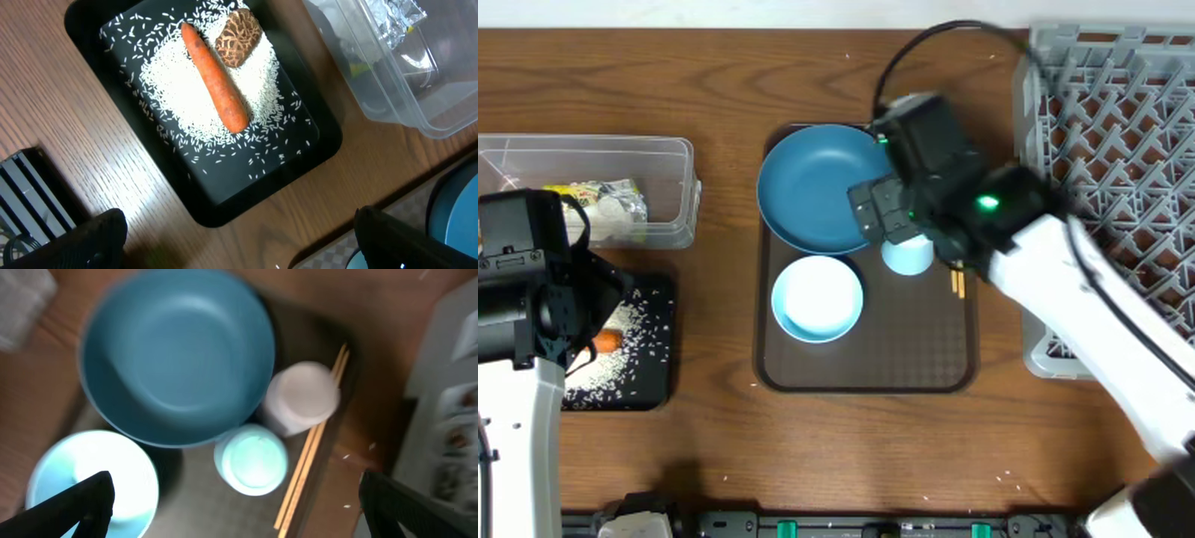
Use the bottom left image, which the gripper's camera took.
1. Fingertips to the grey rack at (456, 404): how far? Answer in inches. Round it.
11 in
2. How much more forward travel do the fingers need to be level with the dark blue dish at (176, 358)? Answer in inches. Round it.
9 in
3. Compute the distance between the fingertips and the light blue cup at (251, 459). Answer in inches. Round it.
5 in
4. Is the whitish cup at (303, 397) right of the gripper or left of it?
right
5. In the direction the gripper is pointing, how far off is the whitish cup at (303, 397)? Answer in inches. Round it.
5 in
